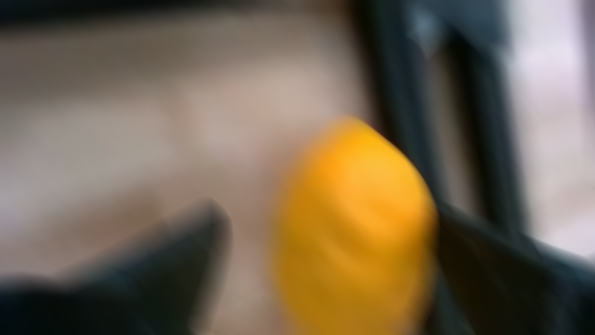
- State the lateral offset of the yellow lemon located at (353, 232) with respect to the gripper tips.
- right by 0.2 inches
